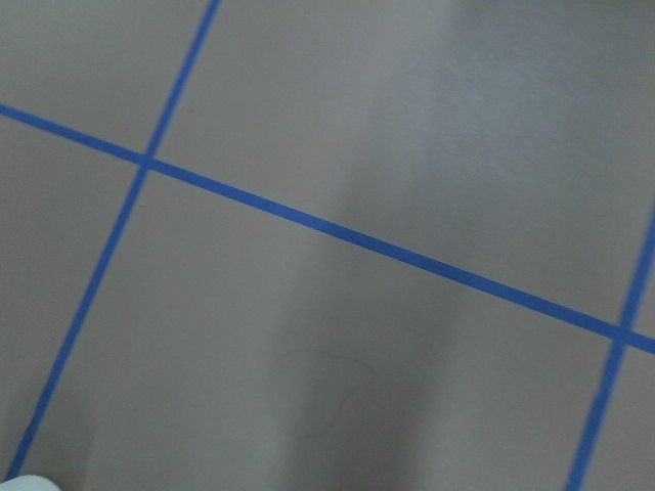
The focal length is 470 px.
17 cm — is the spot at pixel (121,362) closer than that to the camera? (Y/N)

N

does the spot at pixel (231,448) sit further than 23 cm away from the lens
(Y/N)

Y

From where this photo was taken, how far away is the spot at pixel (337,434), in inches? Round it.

roughly 14 in

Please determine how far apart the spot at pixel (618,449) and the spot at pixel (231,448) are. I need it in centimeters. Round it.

roughly 28 cm

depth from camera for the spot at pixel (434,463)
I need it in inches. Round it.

roughly 14 in

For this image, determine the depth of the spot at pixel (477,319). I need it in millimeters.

roughly 356 mm

